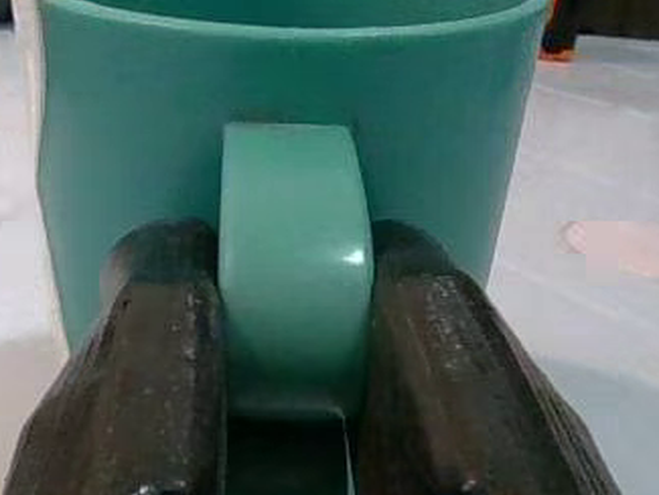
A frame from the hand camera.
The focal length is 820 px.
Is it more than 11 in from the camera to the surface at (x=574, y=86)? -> Yes
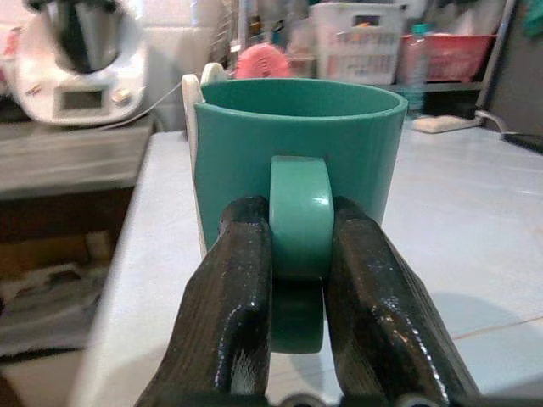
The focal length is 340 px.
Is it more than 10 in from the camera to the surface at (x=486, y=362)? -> No
